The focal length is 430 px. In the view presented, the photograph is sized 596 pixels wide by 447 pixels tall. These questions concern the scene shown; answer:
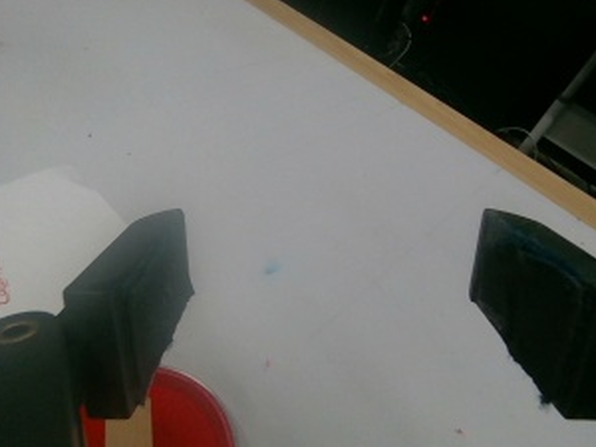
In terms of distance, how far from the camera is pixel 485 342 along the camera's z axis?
0.850ft

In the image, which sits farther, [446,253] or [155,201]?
[446,253]

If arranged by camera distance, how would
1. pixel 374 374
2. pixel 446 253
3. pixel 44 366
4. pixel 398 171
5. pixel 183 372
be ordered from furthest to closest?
pixel 398 171
pixel 446 253
pixel 374 374
pixel 183 372
pixel 44 366

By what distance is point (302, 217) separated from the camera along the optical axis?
0.292m

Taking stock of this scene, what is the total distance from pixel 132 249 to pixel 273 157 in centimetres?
25.6

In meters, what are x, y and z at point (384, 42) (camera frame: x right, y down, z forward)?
(0.352, -0.737, 1.756)

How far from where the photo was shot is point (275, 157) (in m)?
0.329

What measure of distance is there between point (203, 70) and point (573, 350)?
38.1cm

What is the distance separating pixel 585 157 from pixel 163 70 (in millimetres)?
1503

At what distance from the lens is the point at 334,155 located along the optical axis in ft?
1.150

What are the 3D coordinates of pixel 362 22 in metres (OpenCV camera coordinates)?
(0.249, -0.773, 1.659)

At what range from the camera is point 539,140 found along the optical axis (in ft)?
4.915

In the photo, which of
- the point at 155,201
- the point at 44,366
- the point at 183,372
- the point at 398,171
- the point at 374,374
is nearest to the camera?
the point at 44,366

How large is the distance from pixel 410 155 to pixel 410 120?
0.062 m

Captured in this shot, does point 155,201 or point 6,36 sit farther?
point 6,36

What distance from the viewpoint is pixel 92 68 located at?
1.146ft

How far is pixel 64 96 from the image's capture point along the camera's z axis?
0.317 meters

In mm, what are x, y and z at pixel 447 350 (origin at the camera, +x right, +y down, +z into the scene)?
(86, 73, 247)

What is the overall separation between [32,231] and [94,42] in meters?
0.221

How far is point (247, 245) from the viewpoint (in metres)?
0.263

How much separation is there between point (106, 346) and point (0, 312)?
0.560 ft

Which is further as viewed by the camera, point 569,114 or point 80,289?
point 569,114

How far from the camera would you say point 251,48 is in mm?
446
